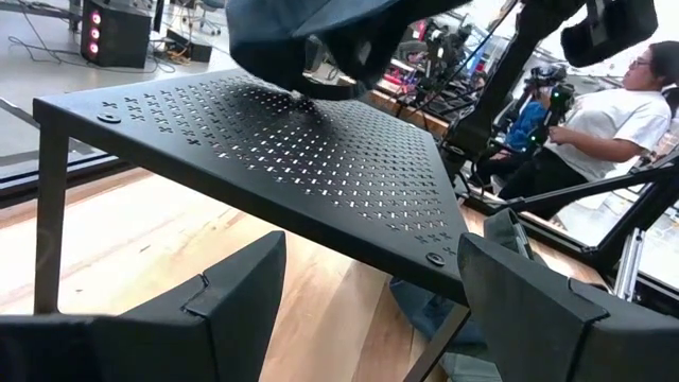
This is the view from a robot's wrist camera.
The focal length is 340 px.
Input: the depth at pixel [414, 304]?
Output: The camera is 34.0 centimetres from pixel [414, 304].
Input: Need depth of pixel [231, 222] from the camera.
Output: It's roughly 39.6 centimetres from the lens.
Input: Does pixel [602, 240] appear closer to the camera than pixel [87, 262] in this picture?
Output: no
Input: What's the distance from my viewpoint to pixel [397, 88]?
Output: Close to 219.1 centimetres.
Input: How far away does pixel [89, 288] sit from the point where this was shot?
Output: Roughly 26.0 centimetres.
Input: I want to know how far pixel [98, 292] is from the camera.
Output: The depth is 26.0 centimetres.
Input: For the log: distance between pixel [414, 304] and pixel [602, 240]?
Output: 64.8 centimetres
